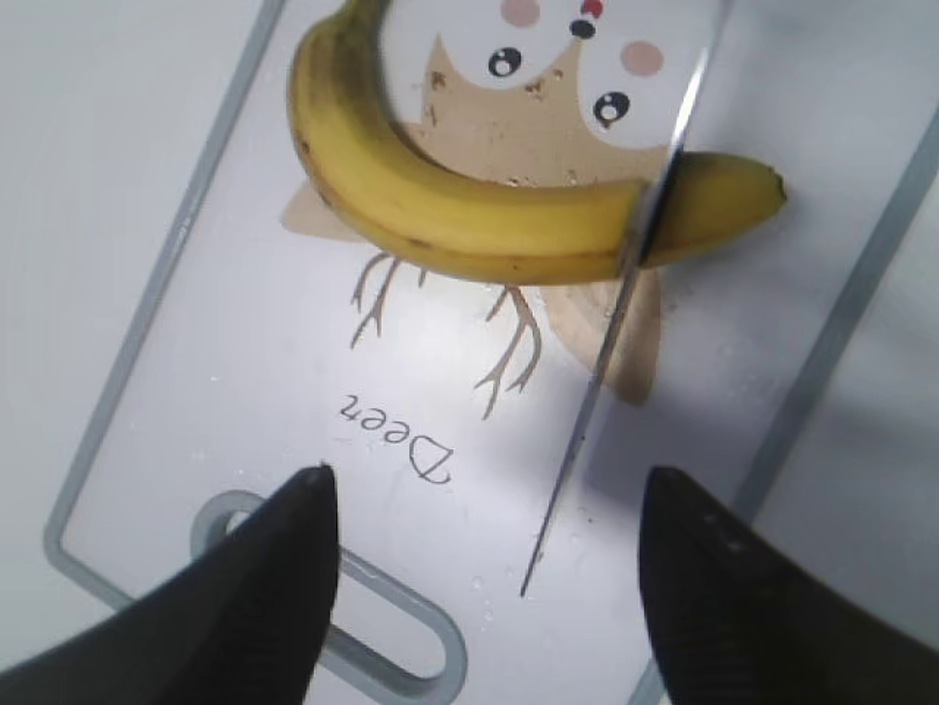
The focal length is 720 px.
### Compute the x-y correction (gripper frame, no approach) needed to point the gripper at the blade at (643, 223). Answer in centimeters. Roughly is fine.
5 cm to the right and 3 cm up.

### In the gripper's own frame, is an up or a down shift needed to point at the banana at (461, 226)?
Up.

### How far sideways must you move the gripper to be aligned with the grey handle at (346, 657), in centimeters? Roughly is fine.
5 cm to the left.

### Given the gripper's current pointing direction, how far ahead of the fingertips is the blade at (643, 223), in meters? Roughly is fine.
About 0.10 m.

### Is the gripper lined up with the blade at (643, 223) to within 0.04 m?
No.

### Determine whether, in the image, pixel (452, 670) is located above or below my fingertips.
Below.

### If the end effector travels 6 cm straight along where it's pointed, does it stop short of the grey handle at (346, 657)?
Yes.

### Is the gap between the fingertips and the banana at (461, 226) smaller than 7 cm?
No.

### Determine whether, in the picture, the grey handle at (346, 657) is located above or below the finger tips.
Below.

